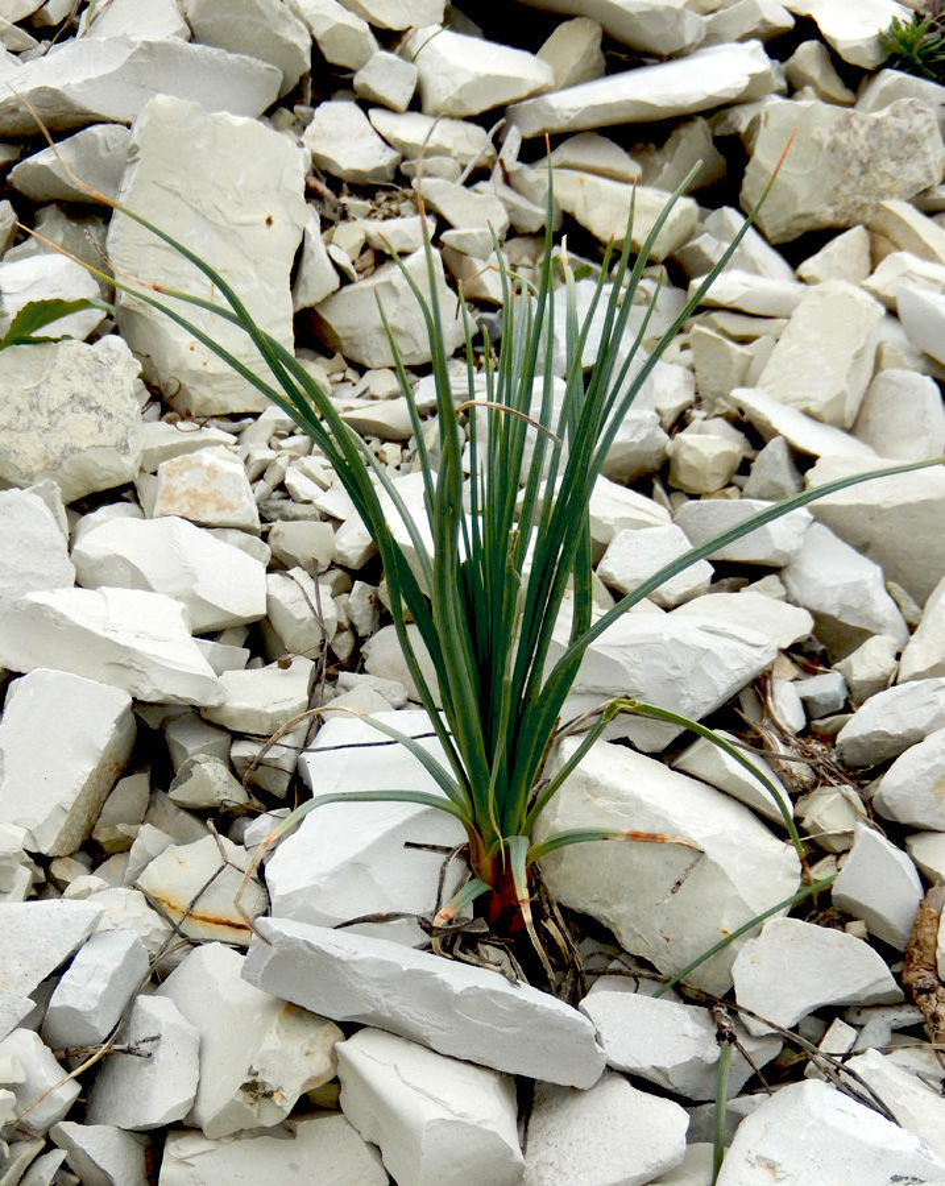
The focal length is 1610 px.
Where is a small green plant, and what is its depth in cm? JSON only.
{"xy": [498, 543], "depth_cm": 52.5}
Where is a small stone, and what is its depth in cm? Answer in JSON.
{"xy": [425, 1002], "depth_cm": 51.7}
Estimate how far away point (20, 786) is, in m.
0.586
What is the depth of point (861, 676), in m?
0.673
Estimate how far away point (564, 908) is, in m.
0.590
